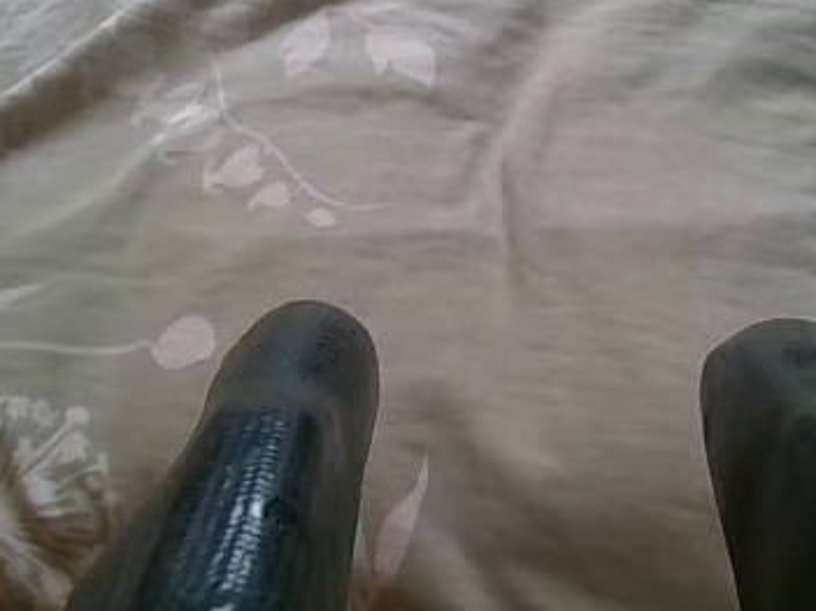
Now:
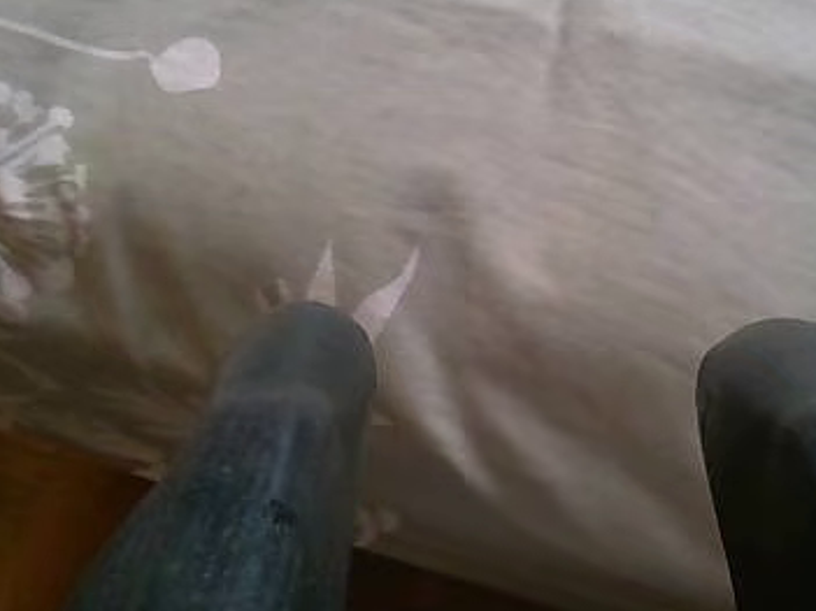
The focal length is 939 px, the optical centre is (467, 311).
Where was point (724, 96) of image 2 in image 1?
[666, 257]
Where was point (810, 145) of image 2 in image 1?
[755, 280]
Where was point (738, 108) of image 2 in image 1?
[681, 264]
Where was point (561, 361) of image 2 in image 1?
[583, 530]
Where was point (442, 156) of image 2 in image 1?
[429, 369]
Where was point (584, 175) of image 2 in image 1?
[561, 355]
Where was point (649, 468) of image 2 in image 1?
out of view
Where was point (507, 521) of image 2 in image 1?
out of view
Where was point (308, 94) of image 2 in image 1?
hidden
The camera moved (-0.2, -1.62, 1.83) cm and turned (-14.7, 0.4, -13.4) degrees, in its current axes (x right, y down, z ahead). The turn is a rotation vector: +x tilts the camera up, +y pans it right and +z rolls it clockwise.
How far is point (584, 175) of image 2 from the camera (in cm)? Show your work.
Same point in image 1: (561, 355)
Lens distortion: small
With the camera's turn undone = (561, 355) rotated by (14.7, -0.4, 13.4) degrees = (572, 134)
Shift in y = 134 - 175 = -41 px
Pixels from centre = 134 - 311 = -177 px
Depth = (focal length * move down - pixels from centre * move ahead) / shift = (939 * (-1.62) - (-177) * 1.83) / (-41) = (-1521.18 - (-323.91)) / (-41) = -1197.27 / (-41) = 29.2 cm
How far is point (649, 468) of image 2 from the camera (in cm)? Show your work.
Same point in image 1: out of view, so can't triangulate
Depth by eye ≈ 29.1 cm
